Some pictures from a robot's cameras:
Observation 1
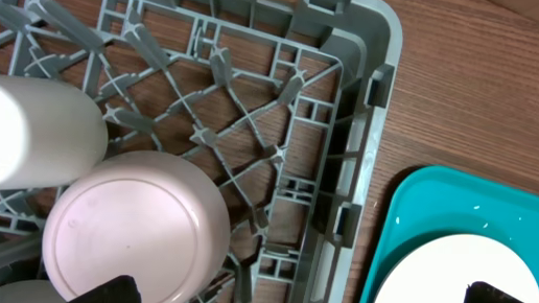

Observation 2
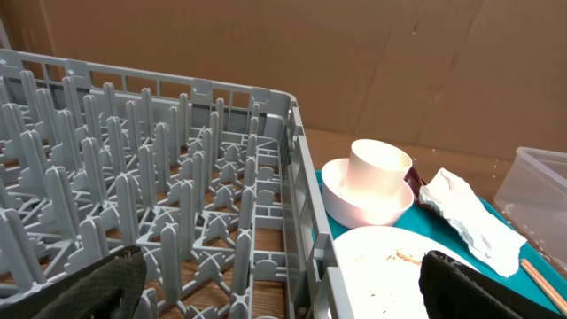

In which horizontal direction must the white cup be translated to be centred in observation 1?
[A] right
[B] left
A
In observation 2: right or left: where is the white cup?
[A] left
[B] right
B
